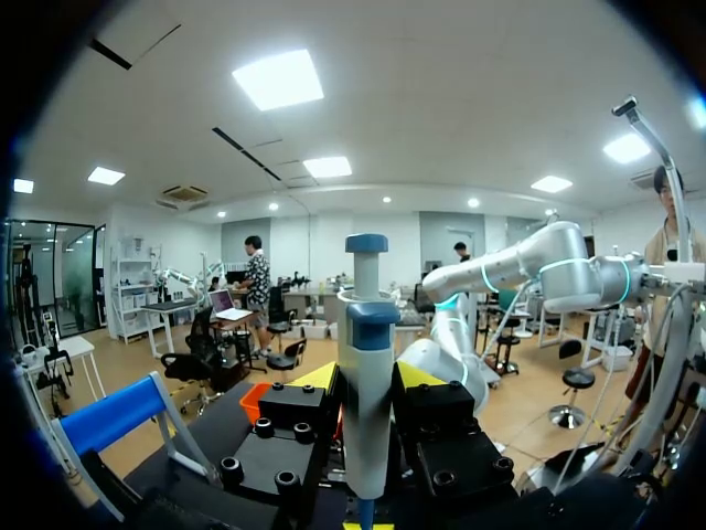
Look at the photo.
Prompt: How far does pixel 345,187 lie from the point of view of this shot?
1: 7.09 m
2: 2.00 m
3: 3.76 m
Response: 3

Prompt: How far does pixel 254,212 lie from the point of view of this shot?
1: 2.37 m
2: 9.74 m
3: 19.73 m
4: 4.80 m
Response: 4

Prompt: how far is pixel 339,135 from pixel 481,190 in real life
1: 4.77 m
2: 1.62 m
3: 8.20 m
4: 2.78 m
Response: 4

Prompt: Do you think pixel 393,187 or pixel 399,247 is closer to the camera?
1: pixel 399,247
2: pixel 393,187
Response: 2

Prompt: In three-dimensional space, how far apart are pixel 417,234 and pixel 393,187?
1: 1.83 m
2: 8.05 m
3: 16.88 m
4: 3.84 m
Response: 1

Prompt: Okay, how far behind pixel 339,135 does pixel 481,190 sit?
1: 4.51 m
2: 2.54 m
3: 1.43 m
Response: 3

Prompt: From this vantage point, how far off is pixel 417,234?
1: 3.72 m
2: 2.60 m
3: 5.33 m
Response: 3

Prompt: What distance separates pixel 254,212 from pixel 399,247?
1: 3.47 m
2: 5.82 m
Response: 1

